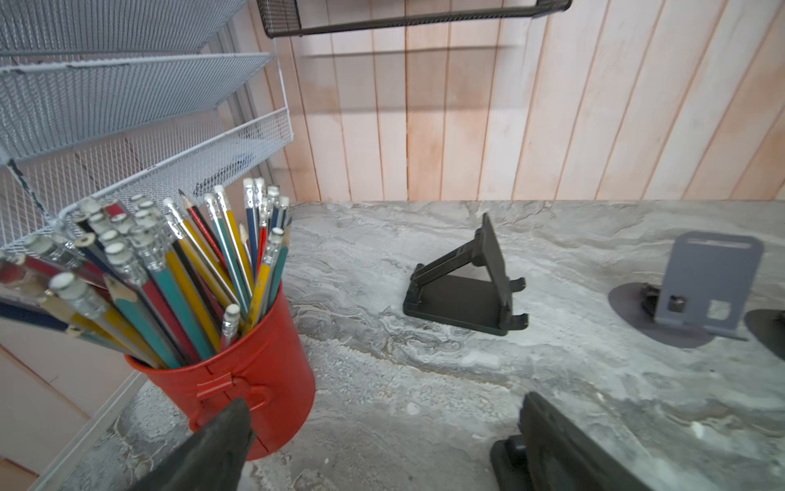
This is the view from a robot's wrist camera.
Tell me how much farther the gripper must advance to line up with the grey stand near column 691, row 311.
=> about 134 millimetres
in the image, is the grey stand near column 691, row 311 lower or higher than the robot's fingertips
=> higher
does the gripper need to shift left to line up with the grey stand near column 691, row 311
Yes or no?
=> no
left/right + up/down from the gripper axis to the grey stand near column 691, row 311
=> 277 millimetres right; 66 millimetres down
